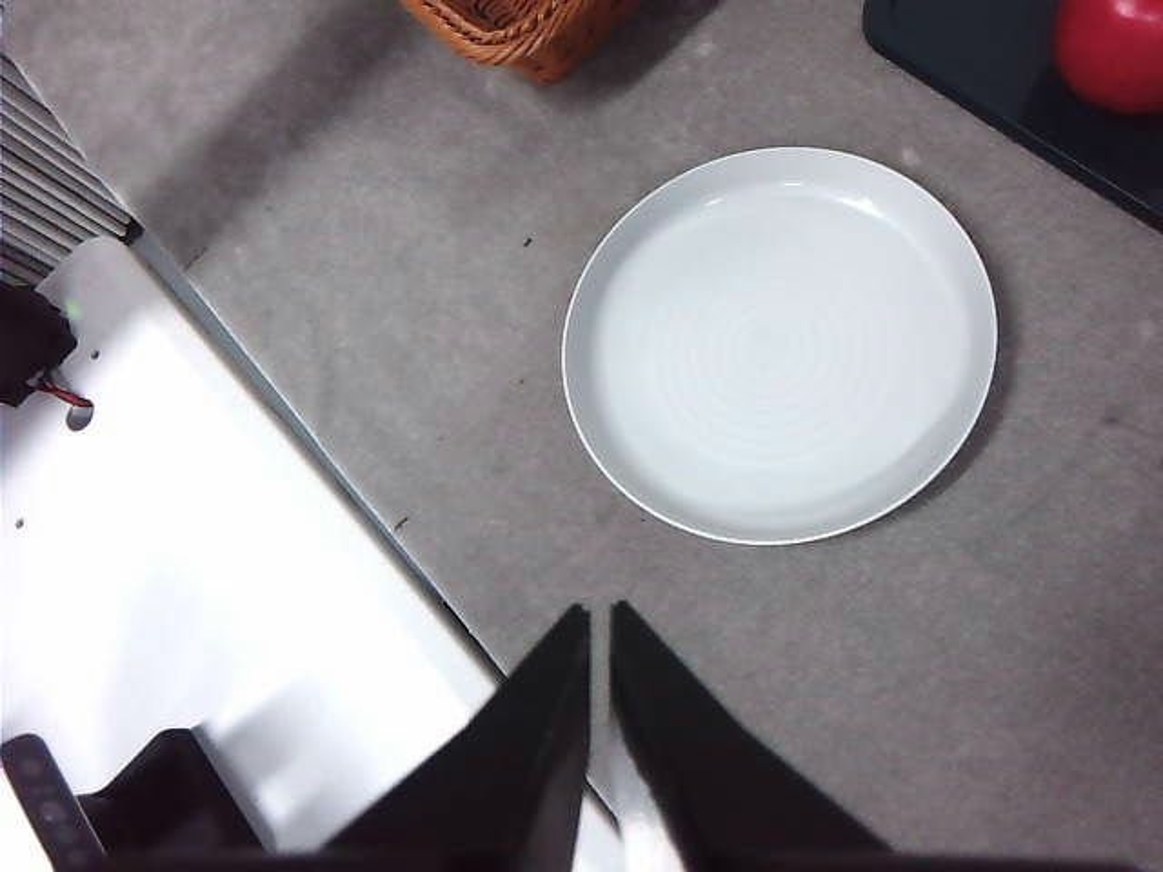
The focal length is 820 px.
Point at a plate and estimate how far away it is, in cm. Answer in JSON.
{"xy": [782, 336], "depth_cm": 37.3}
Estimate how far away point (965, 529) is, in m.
0.331
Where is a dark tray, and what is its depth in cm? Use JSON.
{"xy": [978, 49], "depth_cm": 38.3}
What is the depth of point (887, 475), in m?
0.341
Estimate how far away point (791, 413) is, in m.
0.362
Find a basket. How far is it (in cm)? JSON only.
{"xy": [538, 37], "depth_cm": 39.1}
